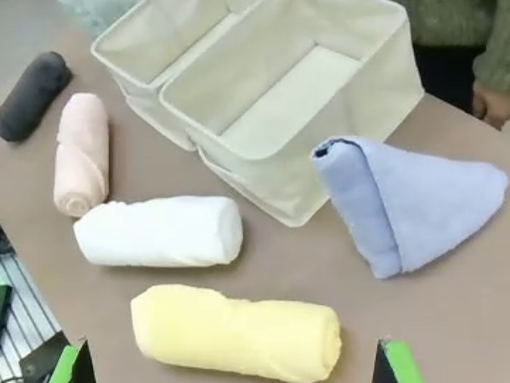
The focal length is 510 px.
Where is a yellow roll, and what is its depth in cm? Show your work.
Position in the image: (235, 332)
Opposite edges: (229, 372), (240, 299)
Size in pixels = sqrt((240 - 229)**2 + (372 - 299)**2) = 74 px
Real size ~ 7.9 cm
Depth = focal length * real size / size in pixels = 510 * 7.9 / 74 = 54.4 cm
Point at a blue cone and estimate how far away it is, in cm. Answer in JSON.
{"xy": [413, 205], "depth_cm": 48.4}
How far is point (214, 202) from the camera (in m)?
0.616
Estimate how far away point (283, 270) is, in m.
0.617
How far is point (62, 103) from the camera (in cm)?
98.9
